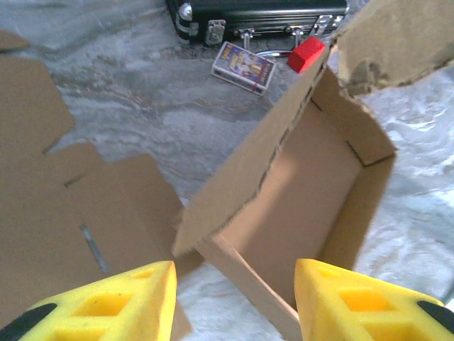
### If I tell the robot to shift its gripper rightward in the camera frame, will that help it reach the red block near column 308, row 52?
yes

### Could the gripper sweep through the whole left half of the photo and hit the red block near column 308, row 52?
no

